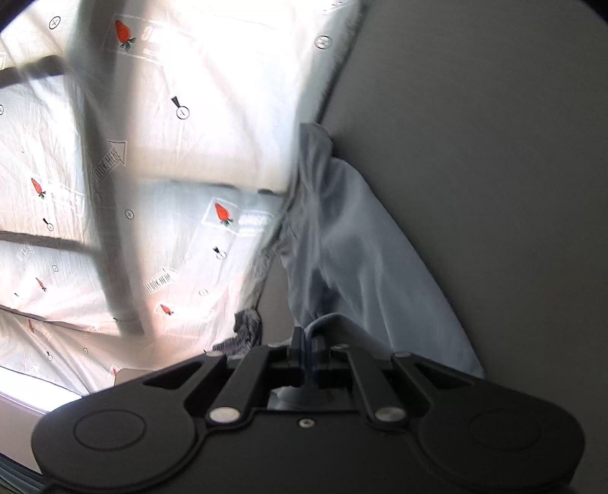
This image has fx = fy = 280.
Which of pixel 154,316 and pixel 84,175 is at the front, depth-wise?
a. pixel 84,175
b. pixel 154,316
a
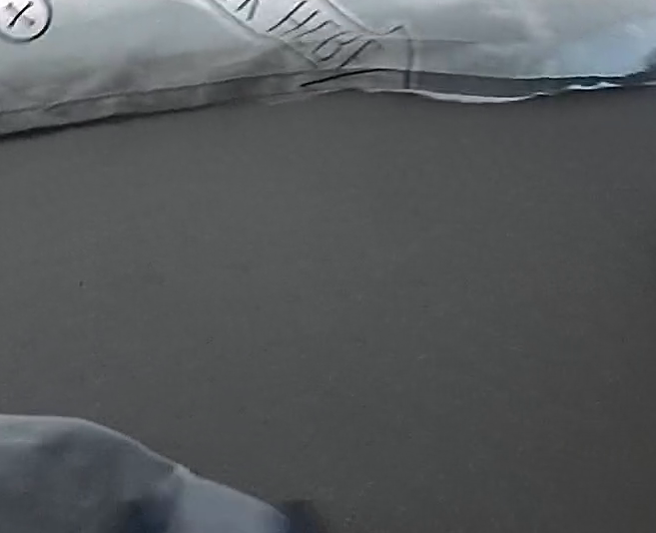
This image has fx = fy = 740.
Which of pixel 62,148 and pixel 138,271 is at the front, depth-wise?
a. pixel 62,148
b. pixel 138,271
b
